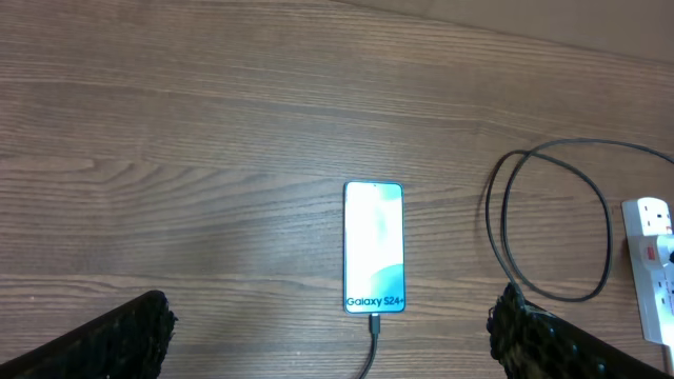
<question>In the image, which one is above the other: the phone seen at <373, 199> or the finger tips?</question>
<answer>In the image, the phone seen at <373, 199> is above the finger tips.</answer>
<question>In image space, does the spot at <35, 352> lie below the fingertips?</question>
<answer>Yes.</answer>
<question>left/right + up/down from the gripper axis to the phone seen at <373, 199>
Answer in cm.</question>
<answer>Move the gripper 4.4 cm to the right and 12.5 cm down.</answer>
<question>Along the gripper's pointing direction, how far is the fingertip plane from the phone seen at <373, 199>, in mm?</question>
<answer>Roughly 306 mm ahead of the tips.</answer>
